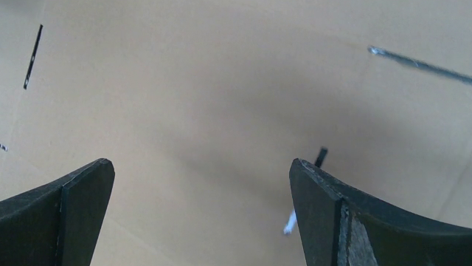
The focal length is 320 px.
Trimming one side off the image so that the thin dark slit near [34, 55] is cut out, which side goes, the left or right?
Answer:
left
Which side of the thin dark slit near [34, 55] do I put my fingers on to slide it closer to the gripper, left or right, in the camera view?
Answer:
left
